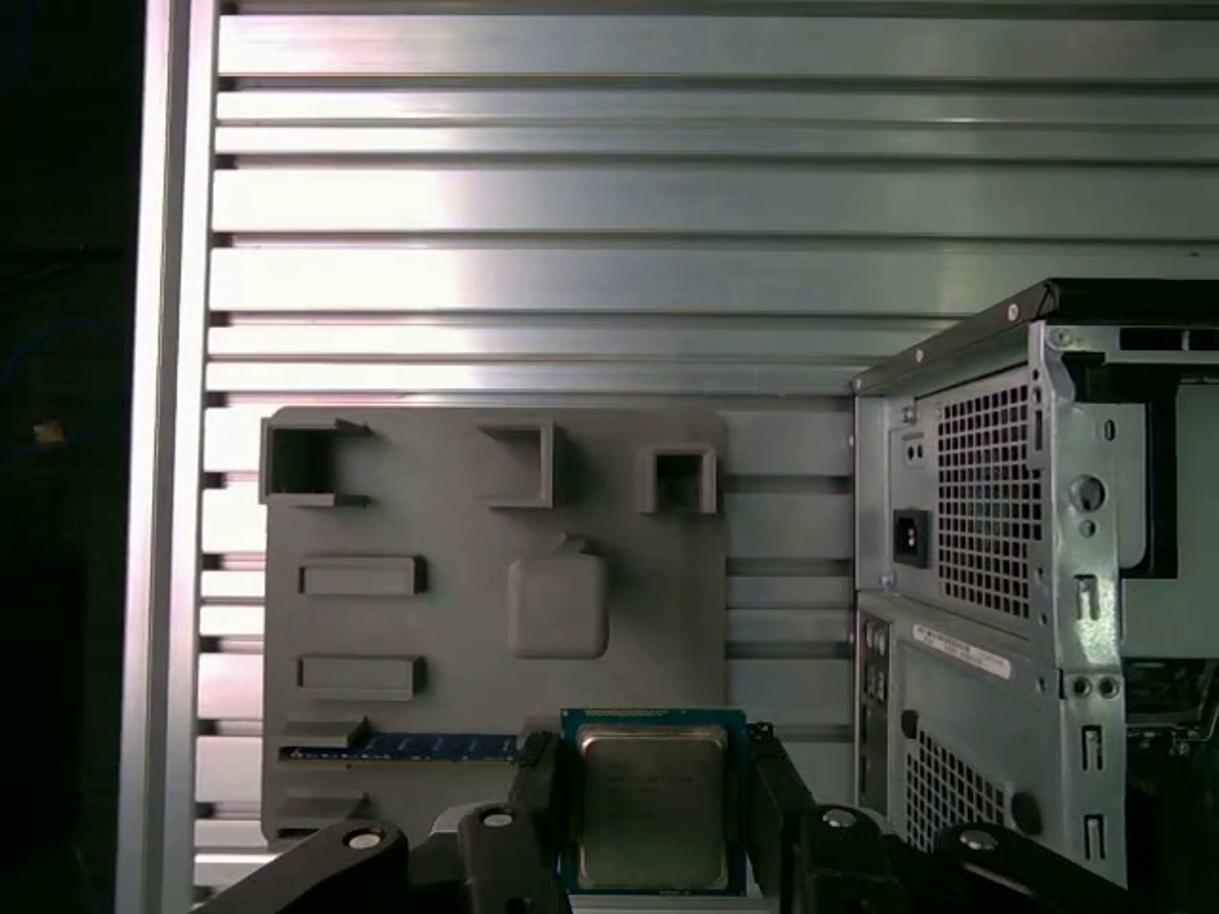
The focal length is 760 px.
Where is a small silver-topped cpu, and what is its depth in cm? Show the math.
Location: (658, 781)
Edges: (581, 807), (726, 807)
Size in the image = 726 - 581 = 145 px
True size ≈ 2.8 cm
Distance = focal length × true size / size in the image = 760 × 2.8 / 145 = 14.7 cm
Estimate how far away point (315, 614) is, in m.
0.357
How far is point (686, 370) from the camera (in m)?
0.369
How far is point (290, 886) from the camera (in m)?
0.089
